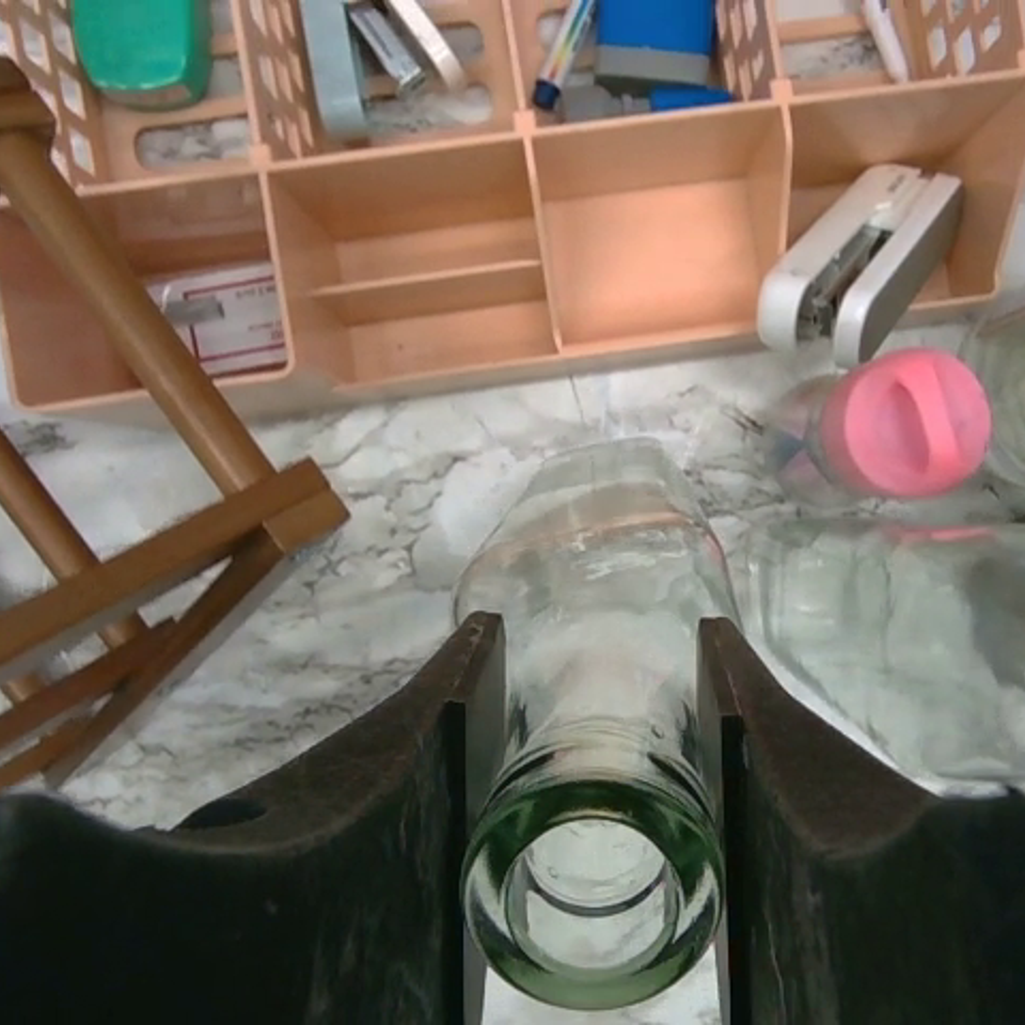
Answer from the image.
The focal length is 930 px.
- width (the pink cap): 4.6 centimeters
